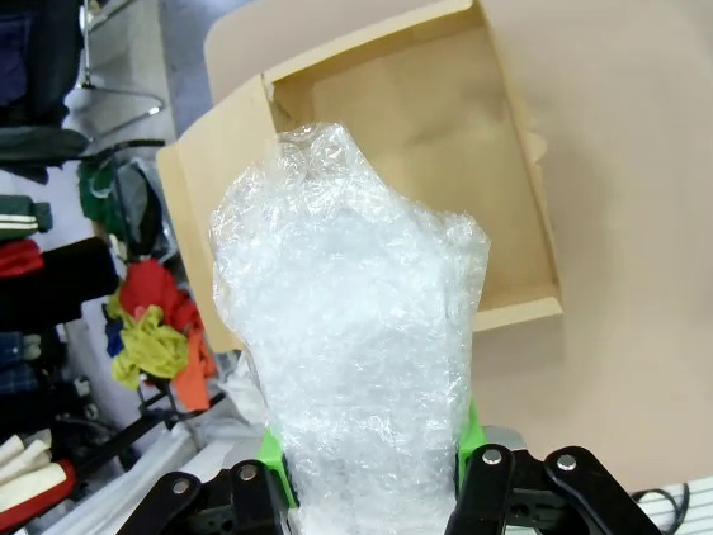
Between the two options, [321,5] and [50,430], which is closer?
[321,5]

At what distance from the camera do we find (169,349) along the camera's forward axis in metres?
1.457

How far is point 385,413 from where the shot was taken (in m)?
0.110

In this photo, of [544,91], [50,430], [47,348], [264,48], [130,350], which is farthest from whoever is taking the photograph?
[47,348]

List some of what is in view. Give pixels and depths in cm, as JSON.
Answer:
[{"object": "cardboard box", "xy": [404, 132], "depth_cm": 40.9}]

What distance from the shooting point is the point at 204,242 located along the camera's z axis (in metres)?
0.469

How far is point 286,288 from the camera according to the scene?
0.340 ft

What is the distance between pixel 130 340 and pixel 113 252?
34.3 centimetres

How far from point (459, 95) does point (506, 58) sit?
0.055 meters

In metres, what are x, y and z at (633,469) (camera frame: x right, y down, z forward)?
(0.291, 0.212, 0.391)

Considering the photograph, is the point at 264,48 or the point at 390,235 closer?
the point at 390,235

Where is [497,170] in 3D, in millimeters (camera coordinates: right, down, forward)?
(124, -86, 388)

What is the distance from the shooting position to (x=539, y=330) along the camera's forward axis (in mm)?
404

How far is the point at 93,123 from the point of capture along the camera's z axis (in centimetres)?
169.7

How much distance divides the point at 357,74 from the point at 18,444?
3.967 ft

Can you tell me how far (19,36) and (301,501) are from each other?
2019 millimetres

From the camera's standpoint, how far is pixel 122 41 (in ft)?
5.200

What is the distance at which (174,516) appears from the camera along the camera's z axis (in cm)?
8.9
